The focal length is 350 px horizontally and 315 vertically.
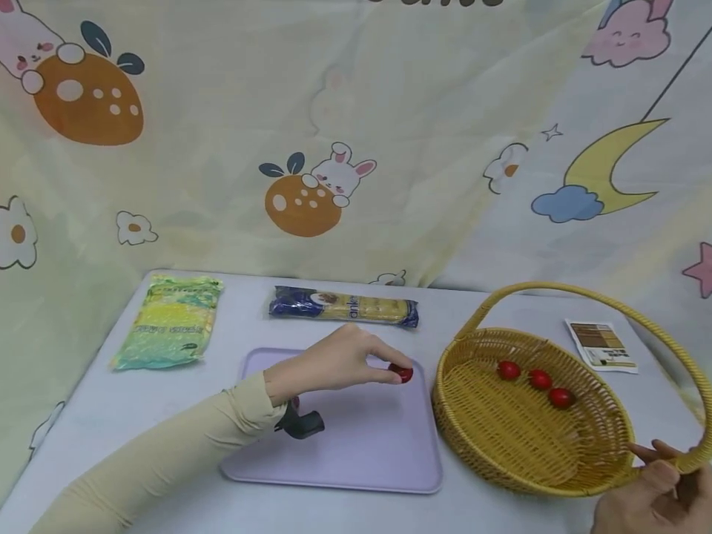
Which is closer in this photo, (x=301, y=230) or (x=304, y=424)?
(x=304, y=424)

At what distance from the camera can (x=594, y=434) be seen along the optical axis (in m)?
0.543

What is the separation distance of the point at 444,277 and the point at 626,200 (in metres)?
0.323

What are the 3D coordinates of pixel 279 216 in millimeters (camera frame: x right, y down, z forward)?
(-135, -98, 596)

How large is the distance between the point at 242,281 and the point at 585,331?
67.8 centimetres

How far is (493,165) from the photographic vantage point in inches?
22.20

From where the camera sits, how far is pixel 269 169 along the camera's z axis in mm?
532

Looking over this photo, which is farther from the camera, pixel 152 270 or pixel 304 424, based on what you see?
pixel 152 270

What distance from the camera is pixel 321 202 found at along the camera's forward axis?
55.7 centimetres

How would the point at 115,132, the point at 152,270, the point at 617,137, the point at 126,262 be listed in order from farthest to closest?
the point at 152,270 > the point at 126,262 > the point at 617,137 > the point at 115,132

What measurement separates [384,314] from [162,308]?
0.412 meters

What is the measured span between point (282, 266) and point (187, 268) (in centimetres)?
20.5

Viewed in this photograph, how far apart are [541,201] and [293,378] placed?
0.516 m

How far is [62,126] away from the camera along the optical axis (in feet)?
1.383

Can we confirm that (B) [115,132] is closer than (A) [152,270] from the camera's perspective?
Yes

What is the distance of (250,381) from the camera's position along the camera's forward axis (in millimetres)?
373

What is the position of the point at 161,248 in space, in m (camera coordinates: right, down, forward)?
(-0.395, -0.041, 0.664)

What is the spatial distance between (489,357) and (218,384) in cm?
46.4

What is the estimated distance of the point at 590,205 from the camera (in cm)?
61.6

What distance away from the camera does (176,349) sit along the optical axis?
53.9 cm

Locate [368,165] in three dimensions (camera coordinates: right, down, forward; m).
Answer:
(0.017, -0.163, 0.507)

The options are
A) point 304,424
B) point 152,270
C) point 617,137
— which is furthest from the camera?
point 152,270

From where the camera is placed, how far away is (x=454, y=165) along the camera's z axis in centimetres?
55.0
